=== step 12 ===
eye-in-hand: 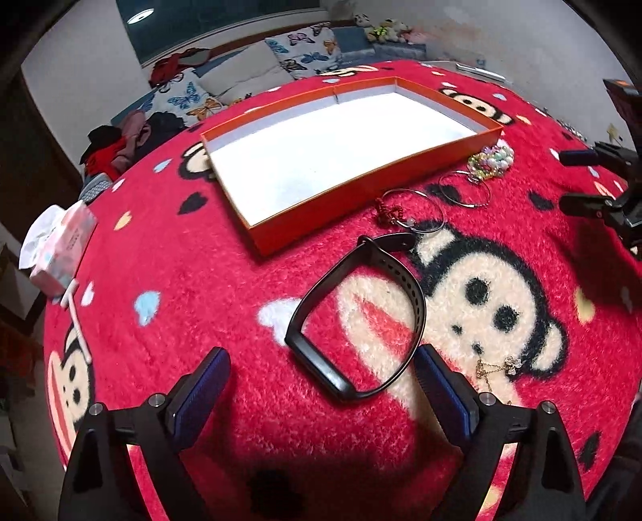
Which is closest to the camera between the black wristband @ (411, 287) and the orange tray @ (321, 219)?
the black wristband
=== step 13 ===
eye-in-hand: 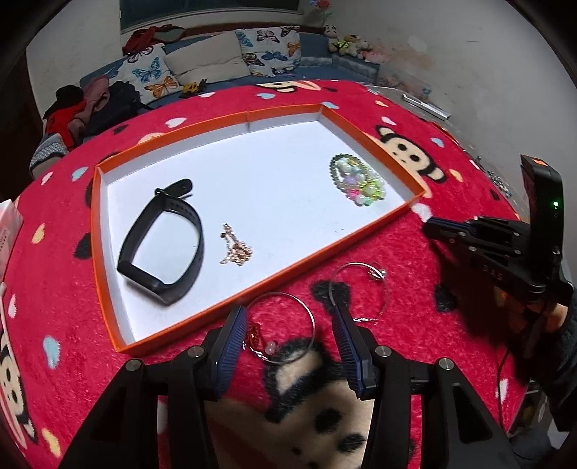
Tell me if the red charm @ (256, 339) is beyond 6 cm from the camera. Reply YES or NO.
YES
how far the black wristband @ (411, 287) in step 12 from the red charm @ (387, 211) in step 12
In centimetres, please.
about 5.7 cm
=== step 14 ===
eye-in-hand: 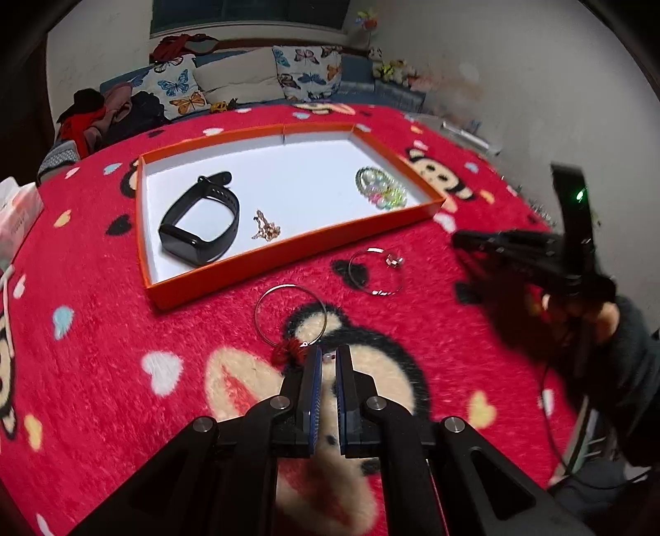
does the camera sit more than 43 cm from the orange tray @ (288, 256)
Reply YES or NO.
NO
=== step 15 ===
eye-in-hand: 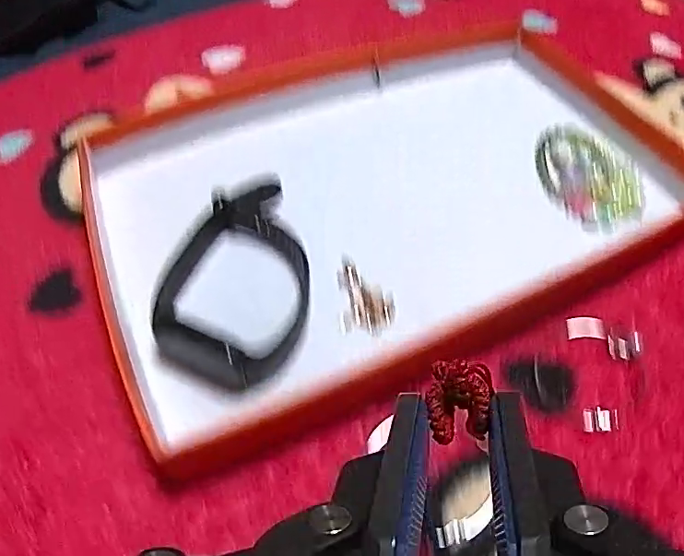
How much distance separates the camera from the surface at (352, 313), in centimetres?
about 24.4 cm
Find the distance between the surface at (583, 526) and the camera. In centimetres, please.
about 7.1 cm
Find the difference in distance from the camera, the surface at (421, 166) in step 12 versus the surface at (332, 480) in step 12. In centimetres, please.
about 7.9 cm
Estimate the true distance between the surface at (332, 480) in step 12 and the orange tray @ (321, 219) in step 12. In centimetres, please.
about 15.6 cm
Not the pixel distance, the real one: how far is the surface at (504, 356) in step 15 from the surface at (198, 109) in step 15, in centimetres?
about 21.3 cm
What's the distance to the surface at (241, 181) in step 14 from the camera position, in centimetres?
about 24.0 cm
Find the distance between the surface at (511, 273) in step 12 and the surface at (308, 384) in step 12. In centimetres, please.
about 15.1 cm
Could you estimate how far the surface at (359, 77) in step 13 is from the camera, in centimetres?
about 148.3 cm
